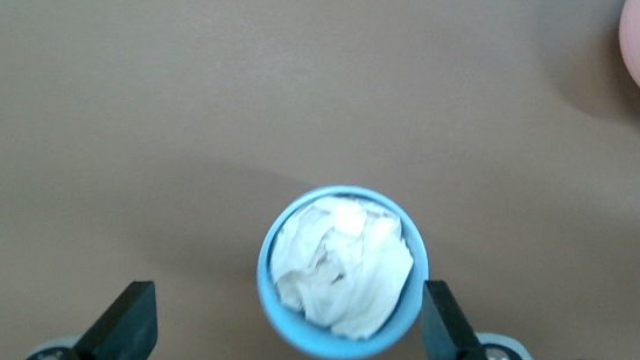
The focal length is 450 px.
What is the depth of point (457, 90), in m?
0.324
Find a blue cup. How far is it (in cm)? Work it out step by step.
Location: (313, 340)
Opposite edges: (321, 358), (362, 187)
Size in pixels = √((362 − 321)² + (358 − 187)²) = 176 px
Physical size ≈ 8.6 cm
Depth = focal length × physical size ÷ size in pixels = 450 × 8.6 ÷ 176 = 22.0 cm
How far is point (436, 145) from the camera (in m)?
0.320
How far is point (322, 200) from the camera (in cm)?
23.7
